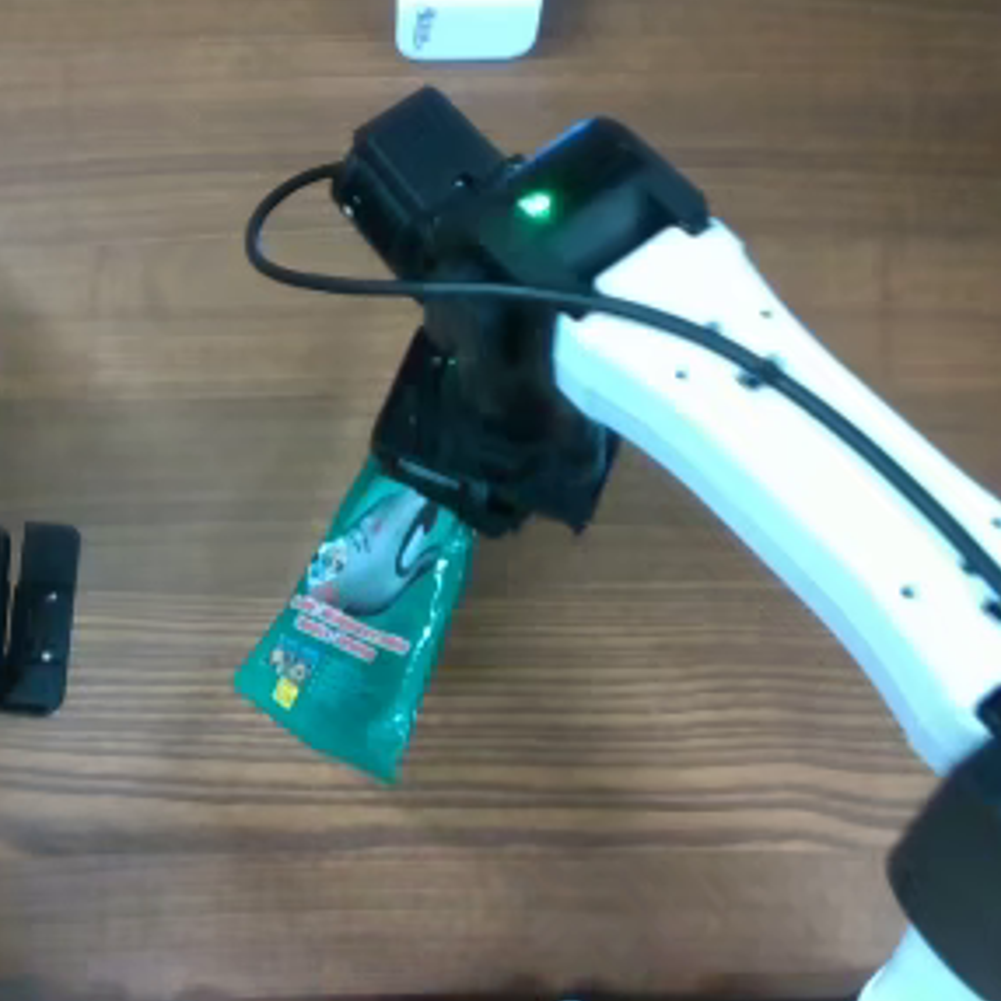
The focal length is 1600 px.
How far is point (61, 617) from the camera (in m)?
0.559
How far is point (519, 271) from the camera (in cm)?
51.0
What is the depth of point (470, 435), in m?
0.655
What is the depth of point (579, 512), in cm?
67.8
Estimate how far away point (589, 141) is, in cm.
53.3
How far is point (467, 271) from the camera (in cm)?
52.7
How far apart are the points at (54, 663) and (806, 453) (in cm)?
26.2
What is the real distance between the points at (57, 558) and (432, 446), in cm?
19.1
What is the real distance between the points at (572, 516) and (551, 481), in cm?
1.8
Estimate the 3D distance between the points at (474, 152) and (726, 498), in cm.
17.5
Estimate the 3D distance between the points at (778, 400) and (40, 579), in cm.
25.8
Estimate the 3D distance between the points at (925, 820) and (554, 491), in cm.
25.6
